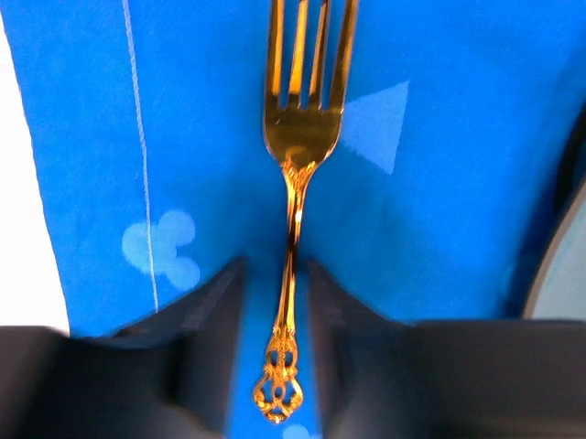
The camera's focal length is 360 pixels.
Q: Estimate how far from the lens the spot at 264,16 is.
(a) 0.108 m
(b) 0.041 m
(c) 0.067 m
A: (a)
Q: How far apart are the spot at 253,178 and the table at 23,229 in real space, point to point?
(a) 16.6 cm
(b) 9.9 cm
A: (b)
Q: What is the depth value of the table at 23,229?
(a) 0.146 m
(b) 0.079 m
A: (a)
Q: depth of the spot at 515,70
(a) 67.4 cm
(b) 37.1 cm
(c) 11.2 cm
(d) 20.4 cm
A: (c)
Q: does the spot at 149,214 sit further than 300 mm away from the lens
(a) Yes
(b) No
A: (b)
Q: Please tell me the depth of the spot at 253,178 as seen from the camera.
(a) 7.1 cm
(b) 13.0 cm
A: (b)
